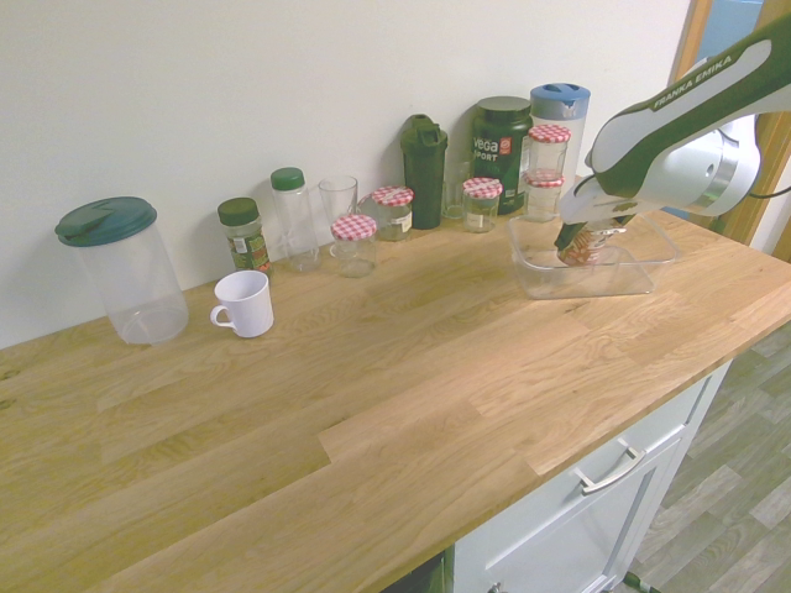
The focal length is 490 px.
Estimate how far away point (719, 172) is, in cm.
52.4
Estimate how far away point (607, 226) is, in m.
0.824
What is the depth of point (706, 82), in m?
0.438
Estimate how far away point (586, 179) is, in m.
0.662
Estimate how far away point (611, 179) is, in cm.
54.4
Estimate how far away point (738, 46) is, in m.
0.413
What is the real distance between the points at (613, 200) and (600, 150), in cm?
17.8
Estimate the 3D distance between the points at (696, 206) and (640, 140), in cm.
12.1
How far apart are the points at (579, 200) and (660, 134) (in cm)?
20.9
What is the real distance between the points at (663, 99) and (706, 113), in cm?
6.0
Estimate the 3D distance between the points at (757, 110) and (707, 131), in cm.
4.3
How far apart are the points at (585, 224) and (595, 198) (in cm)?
8.4
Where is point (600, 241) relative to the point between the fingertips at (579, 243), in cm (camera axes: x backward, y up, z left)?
-0.2, 0.5, -3.7
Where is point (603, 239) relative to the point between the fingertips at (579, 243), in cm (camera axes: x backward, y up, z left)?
0.7, 0.8, -4.0
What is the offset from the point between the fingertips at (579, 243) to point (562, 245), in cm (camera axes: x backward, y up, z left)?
2.8, -0.5, 3.7
